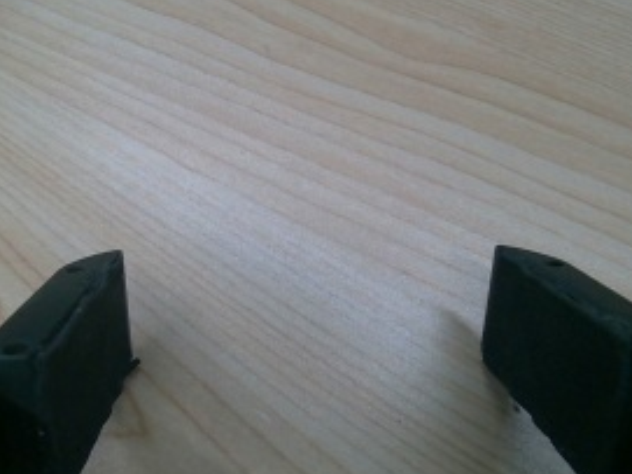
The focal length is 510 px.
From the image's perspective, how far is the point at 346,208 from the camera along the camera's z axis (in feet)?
0.409

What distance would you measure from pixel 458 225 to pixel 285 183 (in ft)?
0.141

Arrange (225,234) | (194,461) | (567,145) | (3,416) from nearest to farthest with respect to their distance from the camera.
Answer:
(3,416) → (194,461) → (225,234) → (567,145)

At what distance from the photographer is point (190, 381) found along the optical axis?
3.97 inches

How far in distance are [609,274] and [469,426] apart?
2.00 inches

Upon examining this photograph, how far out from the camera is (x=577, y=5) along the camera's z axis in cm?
17.1

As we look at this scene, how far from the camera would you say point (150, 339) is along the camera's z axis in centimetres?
10.4

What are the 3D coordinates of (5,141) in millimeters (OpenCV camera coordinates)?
(-82, -25, 126)

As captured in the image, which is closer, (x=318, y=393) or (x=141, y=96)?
(x=318, y=393)

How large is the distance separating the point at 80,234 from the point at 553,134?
0.125 metres

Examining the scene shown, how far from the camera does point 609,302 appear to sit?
0.241 feet

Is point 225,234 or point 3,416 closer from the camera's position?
point 3,416

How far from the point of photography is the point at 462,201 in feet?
0.423

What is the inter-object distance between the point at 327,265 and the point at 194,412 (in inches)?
1.69

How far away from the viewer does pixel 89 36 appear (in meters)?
0.148

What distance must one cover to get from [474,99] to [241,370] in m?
0.099

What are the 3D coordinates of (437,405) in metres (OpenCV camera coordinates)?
(0.024, 0.034, 0.104)

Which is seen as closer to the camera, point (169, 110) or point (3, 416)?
point (3, 416)

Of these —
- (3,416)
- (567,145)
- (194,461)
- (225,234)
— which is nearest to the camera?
(3,416)

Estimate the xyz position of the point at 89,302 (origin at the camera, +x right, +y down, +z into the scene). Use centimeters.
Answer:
(-3.3, 1.0, 7.1)

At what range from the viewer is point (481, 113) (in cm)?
14.5

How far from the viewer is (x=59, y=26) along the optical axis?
0.149 meters
